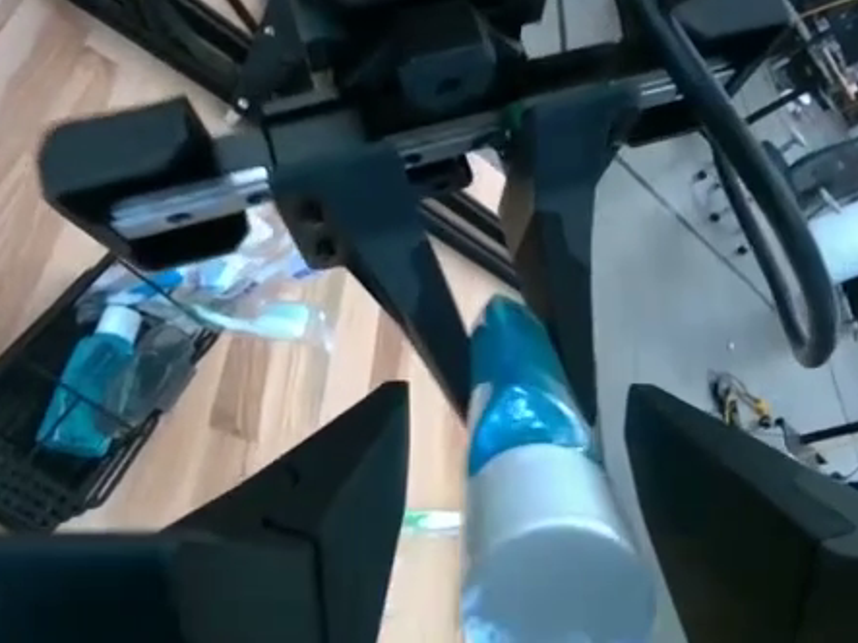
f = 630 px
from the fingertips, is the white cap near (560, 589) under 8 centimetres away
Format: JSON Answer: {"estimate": true}
